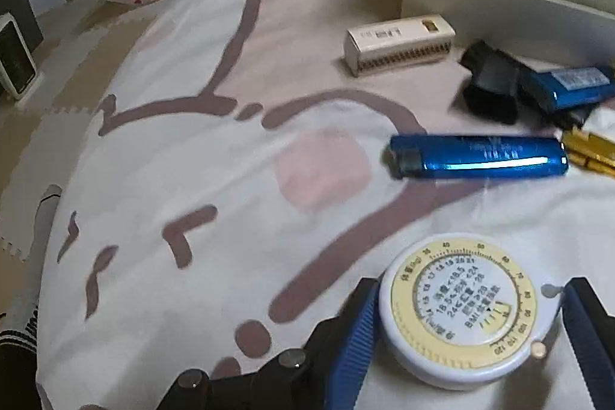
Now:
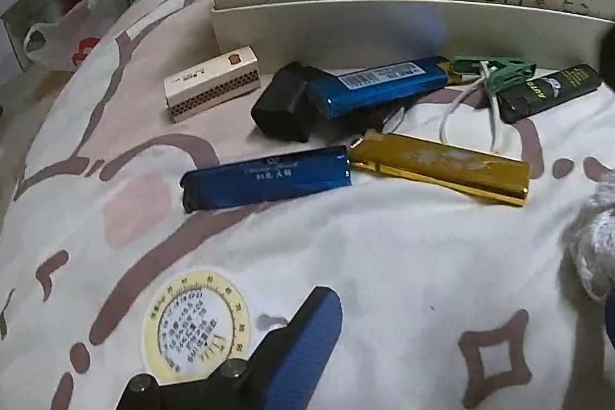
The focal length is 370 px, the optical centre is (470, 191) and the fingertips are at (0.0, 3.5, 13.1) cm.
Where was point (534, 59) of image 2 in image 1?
out of view
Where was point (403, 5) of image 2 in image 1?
[600, 17]
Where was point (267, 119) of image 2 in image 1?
[480, 98]
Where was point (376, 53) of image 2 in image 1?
[556, 51]
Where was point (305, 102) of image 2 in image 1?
[519, 89]
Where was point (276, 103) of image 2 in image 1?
[497, 85]
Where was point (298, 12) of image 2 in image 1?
out of view
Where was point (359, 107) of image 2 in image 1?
[571, 106]
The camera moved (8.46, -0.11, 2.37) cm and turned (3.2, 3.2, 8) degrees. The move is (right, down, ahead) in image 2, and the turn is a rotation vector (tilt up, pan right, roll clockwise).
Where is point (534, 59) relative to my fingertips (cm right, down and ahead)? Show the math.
In image 1: out of view, so can't triangulate
Depth ~ 21.4 cm
Right of the camera ~ 3.9 cm
Down from the camera ~ -8.1 cm
From the fingertips = (right, down, depth) - fingertips = (3.9, -8.1, 21.4) - (0.0, 3.5, 13.1) = (3.9, -11.6, 8.3) cm
Between the fingers? no
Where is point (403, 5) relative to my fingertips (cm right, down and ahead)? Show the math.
In image 1: (600, 17)
Lens distortion: too large to triangulate
Depth ~ 17.3 cm
Right of the camera ~ -3.5 cm
Down from the camera ~ -9.7 cm
From the fingertips = (right, down, depth) - fingertips = (-3.5, -9.7, 17.3) - (0.0, 3.5, 13.1) = (-3.5, -13.2, 4.2) cm
Between the fingers? no
